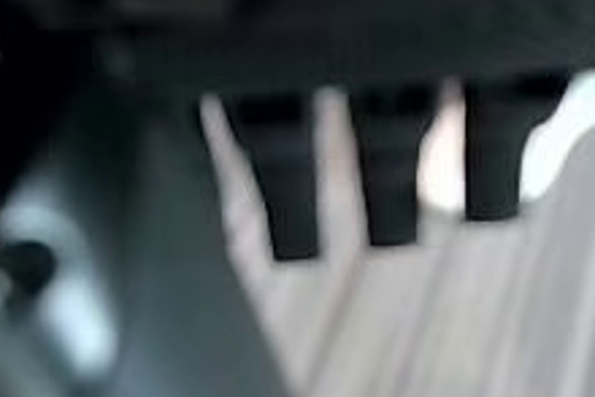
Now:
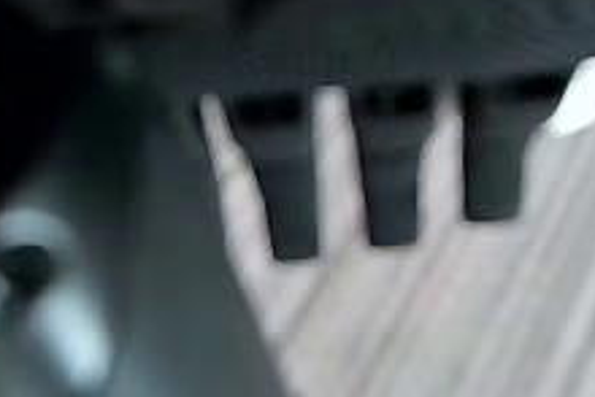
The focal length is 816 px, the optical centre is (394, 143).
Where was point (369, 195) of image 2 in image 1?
on the gripper
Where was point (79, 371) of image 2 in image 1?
moved
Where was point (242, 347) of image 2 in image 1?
on the gripper
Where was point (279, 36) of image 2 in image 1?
on the gripper
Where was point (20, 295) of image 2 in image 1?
on the gripper
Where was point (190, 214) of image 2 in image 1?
on the gripper
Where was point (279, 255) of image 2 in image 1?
on the gripper
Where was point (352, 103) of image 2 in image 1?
on the gripper
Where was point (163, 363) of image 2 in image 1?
on the gripper
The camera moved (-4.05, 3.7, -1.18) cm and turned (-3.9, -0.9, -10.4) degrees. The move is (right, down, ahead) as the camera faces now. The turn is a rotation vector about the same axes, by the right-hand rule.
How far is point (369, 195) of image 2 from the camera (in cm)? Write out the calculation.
Same point in image 1: it moves with the camera, so can't triangulate
Depth: about 12.8 cm
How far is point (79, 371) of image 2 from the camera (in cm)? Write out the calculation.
Same point in image 1: it moved, so can't triangulate
Depth: about 5.5 cm
